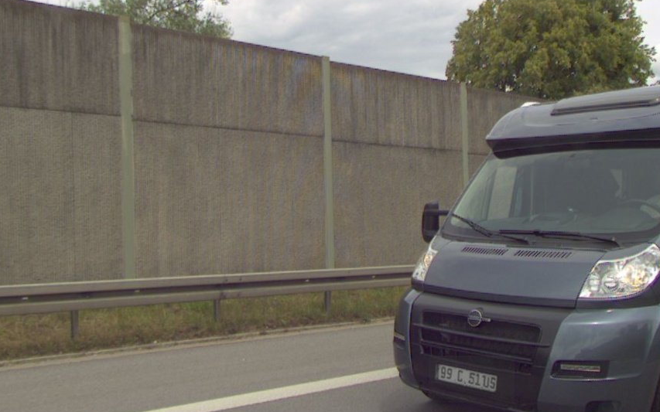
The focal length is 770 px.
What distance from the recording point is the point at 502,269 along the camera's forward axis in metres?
5.53

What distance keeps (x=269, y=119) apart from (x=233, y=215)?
173 centimetres

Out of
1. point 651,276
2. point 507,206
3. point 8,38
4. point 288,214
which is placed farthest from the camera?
point 288,214

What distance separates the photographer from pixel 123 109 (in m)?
10.9

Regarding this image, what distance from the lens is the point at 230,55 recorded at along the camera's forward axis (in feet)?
40.4

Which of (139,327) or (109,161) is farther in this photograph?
(109,161)

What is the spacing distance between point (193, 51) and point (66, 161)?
2736 millimetres

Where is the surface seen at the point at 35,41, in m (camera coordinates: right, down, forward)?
(-3.95, -2.13, 10.10)

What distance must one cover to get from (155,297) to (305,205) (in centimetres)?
479

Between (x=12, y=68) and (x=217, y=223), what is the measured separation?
378 cm

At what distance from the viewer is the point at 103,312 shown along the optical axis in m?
9.95

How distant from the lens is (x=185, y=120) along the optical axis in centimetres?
1168

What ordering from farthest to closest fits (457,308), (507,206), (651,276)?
(507,206) → (457,308) → (651,276)

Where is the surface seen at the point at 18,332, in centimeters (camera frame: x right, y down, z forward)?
(-348, 136, 837)

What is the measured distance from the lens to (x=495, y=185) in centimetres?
642

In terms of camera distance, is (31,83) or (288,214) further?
(288,214)

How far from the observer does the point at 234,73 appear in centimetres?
1233

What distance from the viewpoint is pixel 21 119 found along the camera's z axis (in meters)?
9.91

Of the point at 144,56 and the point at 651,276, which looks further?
the point at 144,56

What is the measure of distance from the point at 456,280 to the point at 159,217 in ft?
21.3

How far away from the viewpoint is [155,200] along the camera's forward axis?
37.0ft

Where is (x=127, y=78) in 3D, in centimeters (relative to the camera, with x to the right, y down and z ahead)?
(-295, -178, 1102)

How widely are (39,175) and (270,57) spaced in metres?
4.50
